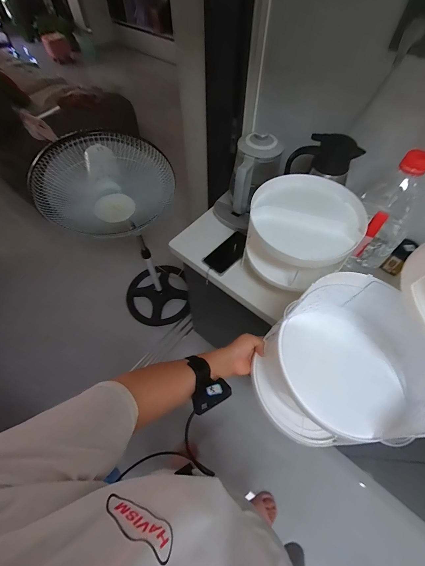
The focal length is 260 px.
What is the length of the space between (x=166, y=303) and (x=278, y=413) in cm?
116.2

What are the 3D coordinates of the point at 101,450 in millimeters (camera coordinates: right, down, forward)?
(-125, 189, 291)

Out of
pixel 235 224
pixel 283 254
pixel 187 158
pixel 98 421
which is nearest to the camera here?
pixel 98 421

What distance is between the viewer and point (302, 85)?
2.226 feet

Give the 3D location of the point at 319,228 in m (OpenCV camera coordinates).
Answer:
(0.228, -0.116, 0.552)

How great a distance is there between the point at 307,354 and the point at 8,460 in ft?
1.379

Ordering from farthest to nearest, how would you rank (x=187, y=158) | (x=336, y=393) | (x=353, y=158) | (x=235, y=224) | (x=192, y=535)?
(x=187, y=158) → (x=235, y=224) → (x=353, y=158) → (x=336, y=393) → (x=192, y=535)

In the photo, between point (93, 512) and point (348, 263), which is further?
point (348, 263)

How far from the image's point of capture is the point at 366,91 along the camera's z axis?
0.627 metres

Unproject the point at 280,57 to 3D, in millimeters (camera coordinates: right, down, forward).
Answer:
(172, -569, 649)

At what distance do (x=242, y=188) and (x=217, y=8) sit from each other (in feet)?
1.309

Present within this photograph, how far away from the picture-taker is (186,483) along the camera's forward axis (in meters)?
0.294

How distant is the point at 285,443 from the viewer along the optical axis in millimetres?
1497

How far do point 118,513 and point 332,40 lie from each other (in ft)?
3.056

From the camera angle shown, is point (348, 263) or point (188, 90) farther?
point (188, 90)

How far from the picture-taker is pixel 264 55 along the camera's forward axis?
0.645 m

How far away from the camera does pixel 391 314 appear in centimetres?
45.2

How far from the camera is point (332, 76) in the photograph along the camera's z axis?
0.645 meters

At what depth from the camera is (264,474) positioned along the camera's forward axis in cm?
148.1

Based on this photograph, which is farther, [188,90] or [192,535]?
[188,90]

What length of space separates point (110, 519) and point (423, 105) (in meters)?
0.809

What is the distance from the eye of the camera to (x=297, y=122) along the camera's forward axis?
725 mm

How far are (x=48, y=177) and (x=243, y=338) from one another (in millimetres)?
679
